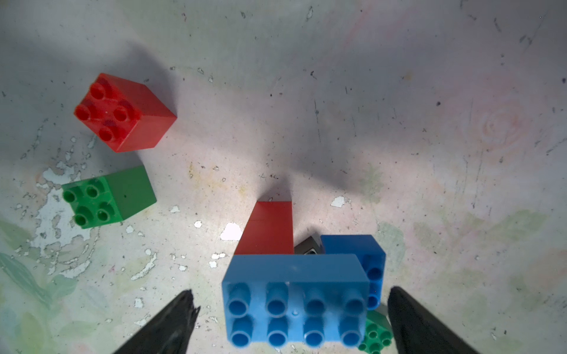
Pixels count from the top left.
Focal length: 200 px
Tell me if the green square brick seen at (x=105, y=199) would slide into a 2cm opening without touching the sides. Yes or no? No
